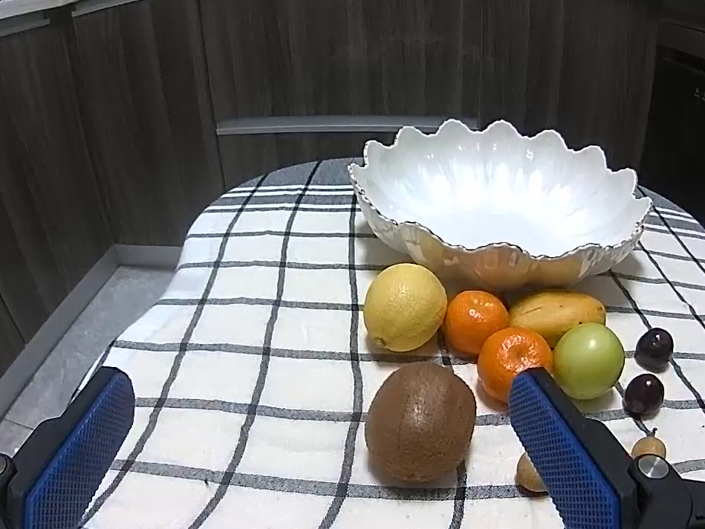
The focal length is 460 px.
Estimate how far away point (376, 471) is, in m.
0.224
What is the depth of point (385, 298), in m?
0.288
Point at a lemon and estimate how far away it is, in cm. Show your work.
Pixel: (407, 297)
Endpoints: (390, 350), (418, 265)
Apparent size = √((418 − 390)² + (350 − 265)²) = 89 px
Real size ≈ 5.9 cm
Distance = focal length × real size / apparent size = 460 × 5.9 / 89 = 30.5 cm
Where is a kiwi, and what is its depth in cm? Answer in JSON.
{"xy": [420, 424], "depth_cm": 19.9}
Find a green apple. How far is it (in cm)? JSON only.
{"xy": [588, 357], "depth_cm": 23.0}
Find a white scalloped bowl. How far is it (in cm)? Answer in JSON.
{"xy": [498, 209], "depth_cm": 45.8}
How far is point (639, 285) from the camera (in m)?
0.339
